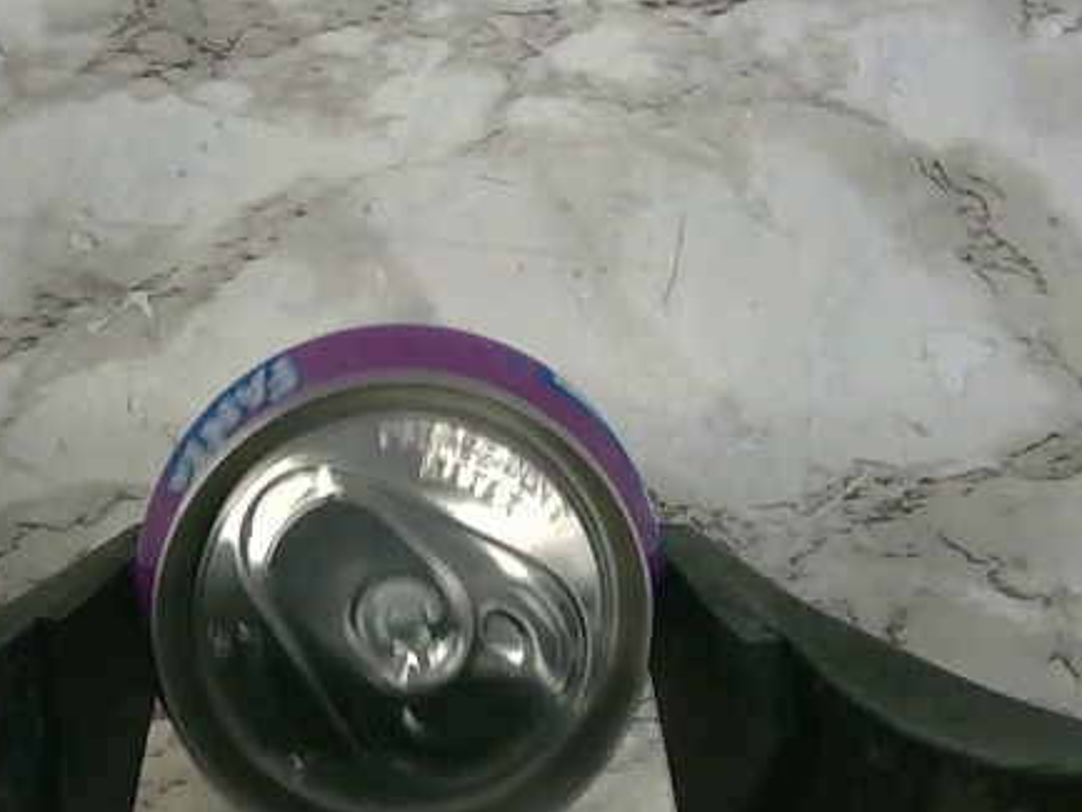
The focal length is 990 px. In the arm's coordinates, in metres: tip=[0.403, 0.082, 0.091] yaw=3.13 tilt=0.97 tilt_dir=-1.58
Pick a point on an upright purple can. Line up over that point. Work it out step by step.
Upright purple can: pixel (401, 595)
Where the gripper would land: (407, 542)
Error right in the image ≈ 0.000 m
Error up in the image ≈ -0.006 m
Image right, in the arm's axes = (cos(yaw), sin(yaw)) = (cos(3.13), sin(3.13)) = (-1.000, 0.012)
Image up, in the arm's axes = (-sin(yaw), cos(yaw)) = (-0.012, -1.000)
Move = error right · image right + error up · image up = 0.000 · (-1.000, 0.012) + (-0.006) · (-0.012, -1.000) = (0.000, 0.006) m
New position = tip + move = (0.403, 0.082) + (0.000, 0.006) = (0.403, 0.088) m
Distance to move = √(0.000² + 0.006²) = 0.006 m
Lined up already (within 0.02 m)? 0.006 < 0.02, so yes
